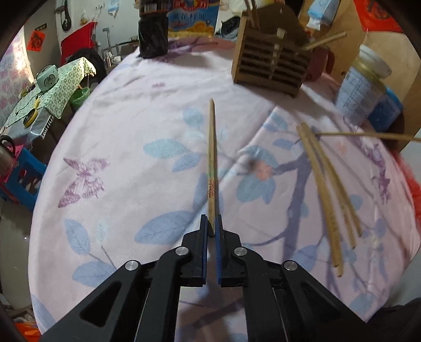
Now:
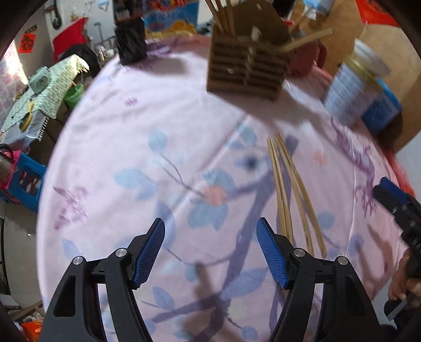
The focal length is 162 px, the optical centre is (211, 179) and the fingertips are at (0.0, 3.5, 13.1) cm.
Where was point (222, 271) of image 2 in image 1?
[278, 250]
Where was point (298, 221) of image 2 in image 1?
[335, 200]
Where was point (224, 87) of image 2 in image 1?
[250, 79]
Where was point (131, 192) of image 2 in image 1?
[167, 163]
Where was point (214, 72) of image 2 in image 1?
[243, 64]
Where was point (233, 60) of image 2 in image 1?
[261, 54]
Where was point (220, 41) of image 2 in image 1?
[250, 35]
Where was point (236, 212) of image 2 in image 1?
[283, 188]
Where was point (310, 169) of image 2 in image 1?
[335, 157]
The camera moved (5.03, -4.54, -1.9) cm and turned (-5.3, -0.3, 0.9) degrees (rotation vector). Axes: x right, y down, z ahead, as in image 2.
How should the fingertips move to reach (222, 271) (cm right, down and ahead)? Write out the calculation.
In image 1: (278, 250)
Lens distortion: too large to triangulate
Depth by eye: about 15.1 cm
Right of the camera: about 1.2 cm
Down from the camera: about 9.7 cm
From the fingertips = (right, down, depth) - fingertips = (1.2, 9.7, 15.1) - (0.0, 3.5, 13.1) = (1.2, 6.2, 2.0) cm
Between the fingers? no
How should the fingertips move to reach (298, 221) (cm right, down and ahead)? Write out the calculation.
In image 1: (335, 200)
Lens distortion: too large to triangulate
Depth by eye: about 18.4 cm
Right of the camera: about 11.3 cm
Down from the camera: about 5.5 cm
From the fingertips = (right, down, depth) - fingertips = (11.3, 5.5, 18.4) - (0.0, 3.5, 13.1) = (11.3, 2.0, 5.3) cm
Between the fingers? no
